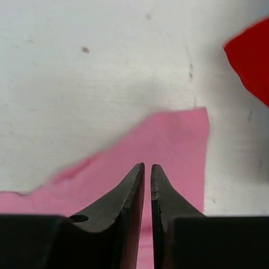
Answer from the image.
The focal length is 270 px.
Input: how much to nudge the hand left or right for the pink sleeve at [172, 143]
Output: Roughly 0.021 metres to the right.
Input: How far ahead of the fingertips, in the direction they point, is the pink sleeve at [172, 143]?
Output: 0.102 metres or so.
